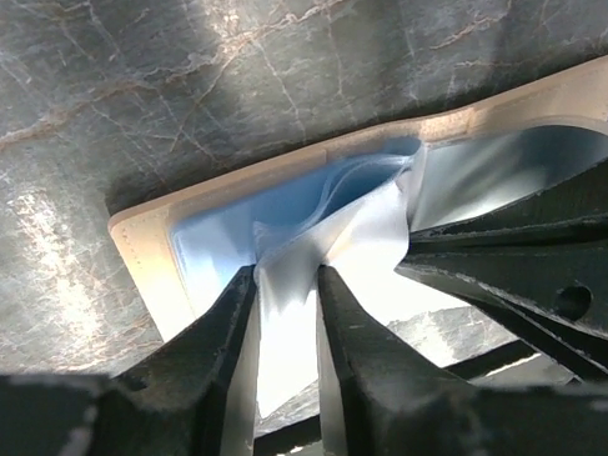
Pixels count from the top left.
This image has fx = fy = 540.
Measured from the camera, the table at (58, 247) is 13.6 centimeters away.
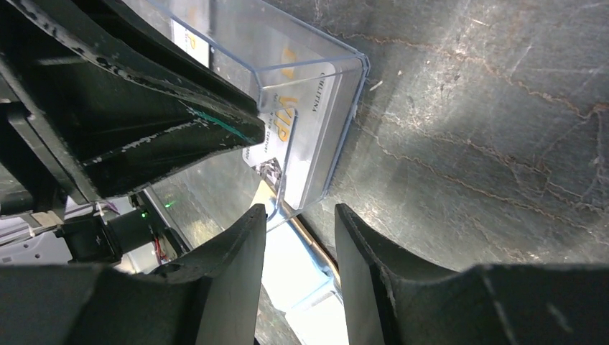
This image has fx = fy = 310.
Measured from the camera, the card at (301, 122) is 15.0 centimeters away.
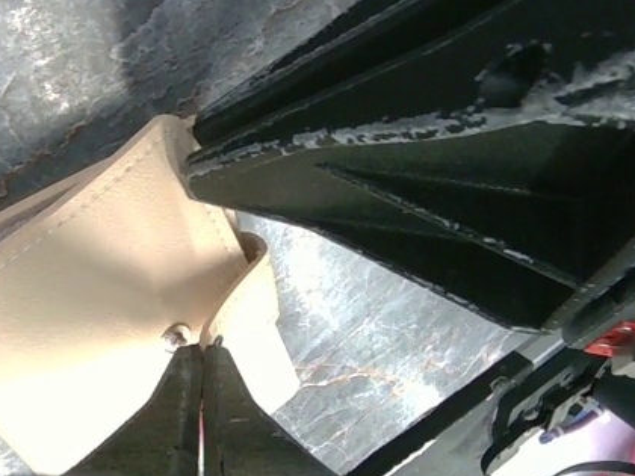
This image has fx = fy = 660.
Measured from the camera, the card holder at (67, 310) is 13.5 centimeters away.
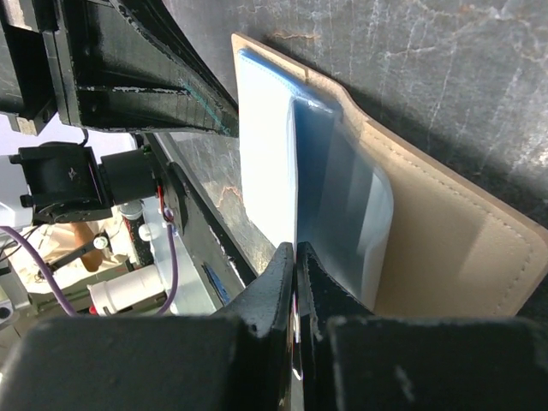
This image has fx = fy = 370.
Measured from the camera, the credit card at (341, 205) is 13.5 centimeters away.
